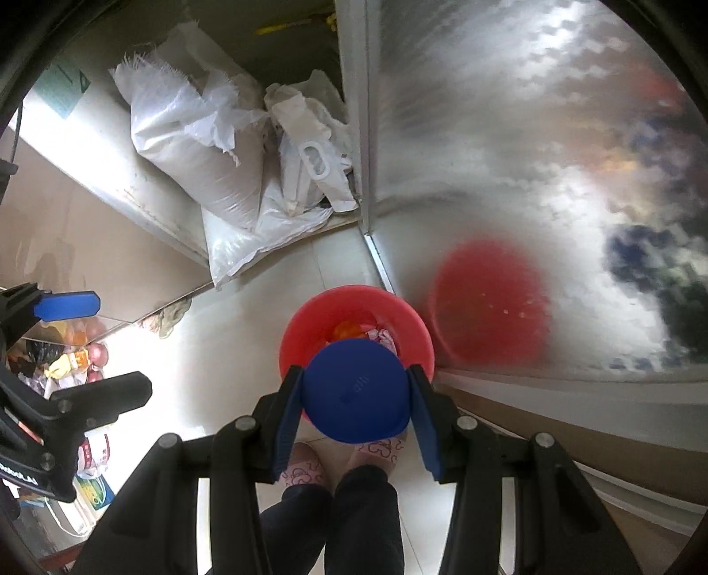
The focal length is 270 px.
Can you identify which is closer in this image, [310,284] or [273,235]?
[273,235]

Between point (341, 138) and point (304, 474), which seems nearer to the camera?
point (341, 138)

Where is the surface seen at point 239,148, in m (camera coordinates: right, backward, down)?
(-0.174, -0.324, -0.224)

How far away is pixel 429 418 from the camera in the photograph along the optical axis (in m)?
0.080

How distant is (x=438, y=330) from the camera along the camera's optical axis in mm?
334

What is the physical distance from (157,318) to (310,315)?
552mm

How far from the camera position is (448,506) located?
50.2 centimetres

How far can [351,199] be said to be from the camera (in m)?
0.475

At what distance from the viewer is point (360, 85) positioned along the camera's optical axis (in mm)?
211

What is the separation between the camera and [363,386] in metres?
0.103

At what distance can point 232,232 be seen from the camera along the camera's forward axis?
0.498 meters

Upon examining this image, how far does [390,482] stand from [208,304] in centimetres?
64.6

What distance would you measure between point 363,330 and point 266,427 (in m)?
0.495

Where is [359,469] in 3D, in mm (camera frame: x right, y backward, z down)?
(4, -484, 355)

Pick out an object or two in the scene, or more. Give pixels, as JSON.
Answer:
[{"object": "red bin", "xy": [398, 319]}]

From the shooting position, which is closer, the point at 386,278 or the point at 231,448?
the point at 231,448

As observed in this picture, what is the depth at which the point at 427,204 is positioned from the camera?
222 millimetres

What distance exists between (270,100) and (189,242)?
29.7 centimetres
